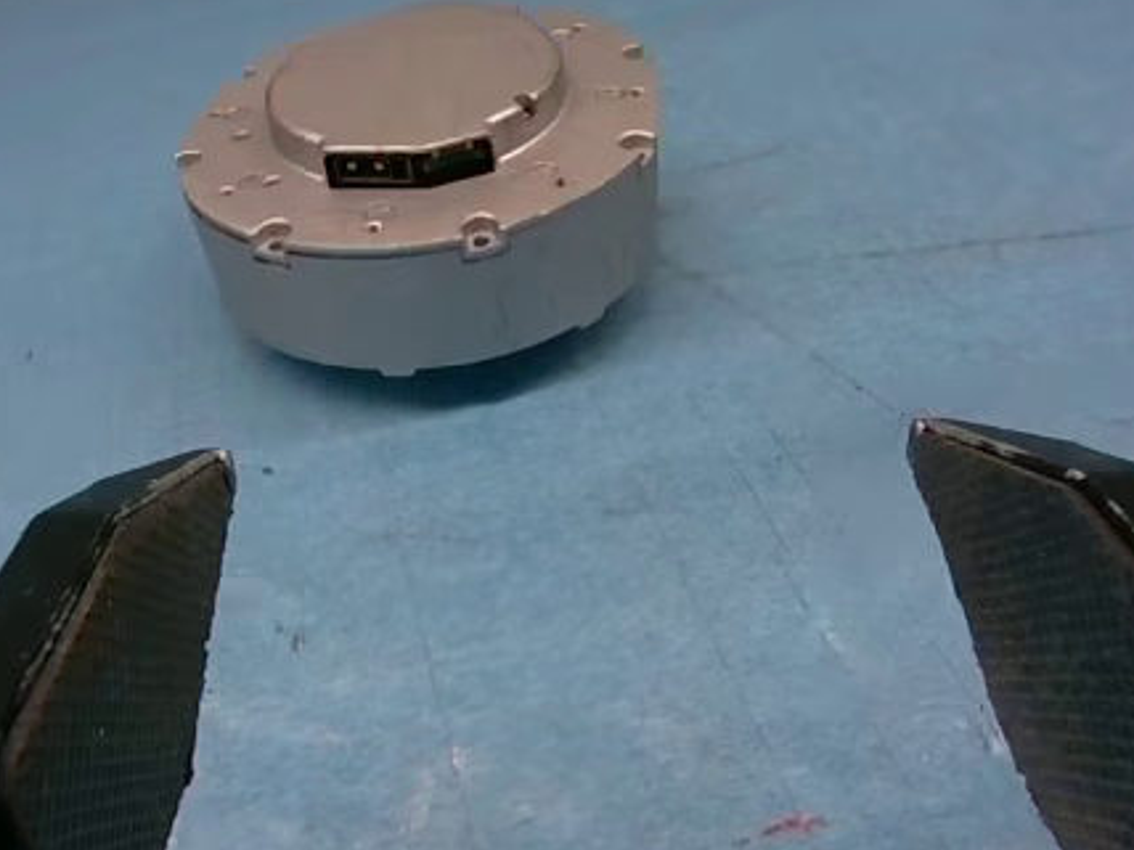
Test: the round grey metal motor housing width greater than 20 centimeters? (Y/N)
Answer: N
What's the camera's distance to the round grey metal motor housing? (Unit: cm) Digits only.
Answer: 19.2
